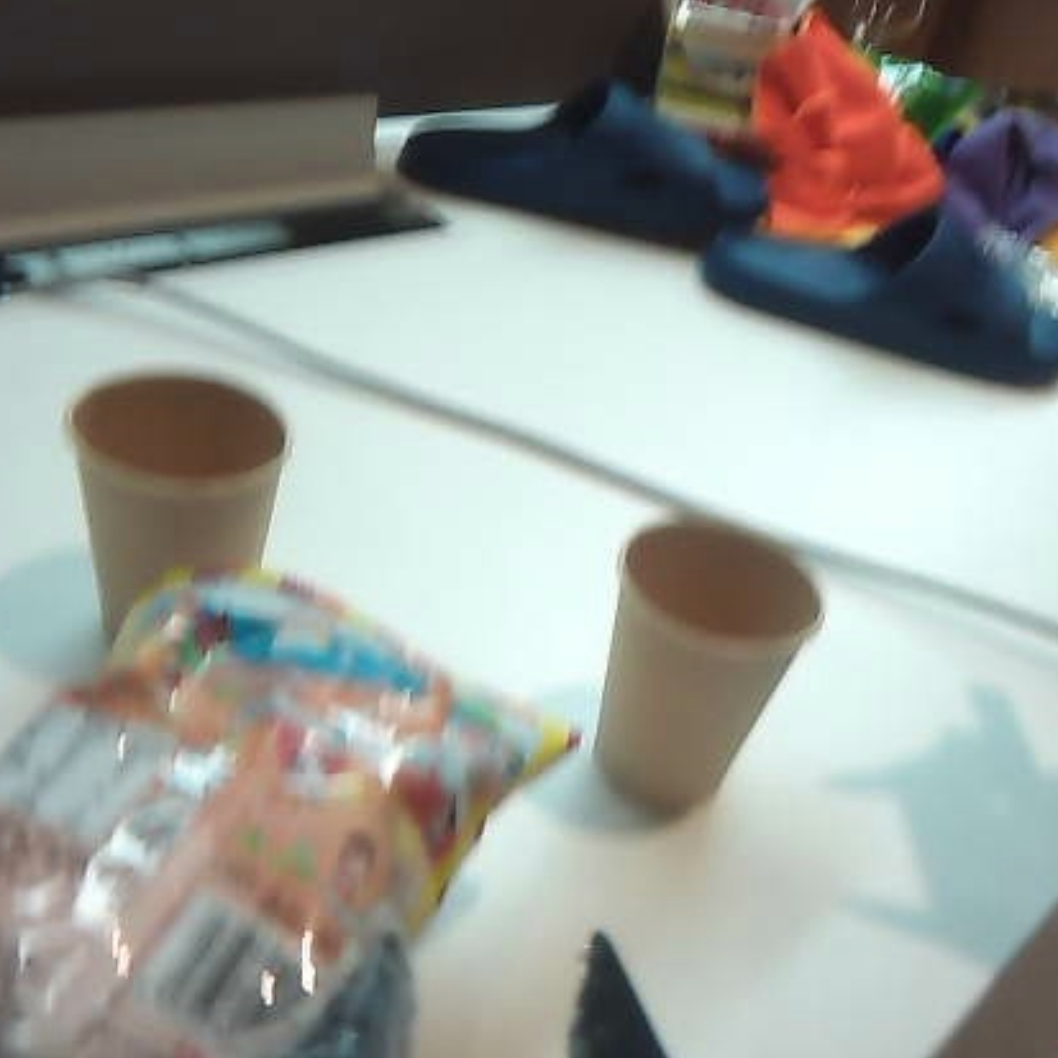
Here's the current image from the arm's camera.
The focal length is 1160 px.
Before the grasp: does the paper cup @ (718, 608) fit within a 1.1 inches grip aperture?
no
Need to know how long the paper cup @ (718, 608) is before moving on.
4.1 inches
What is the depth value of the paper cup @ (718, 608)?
17.9 inches
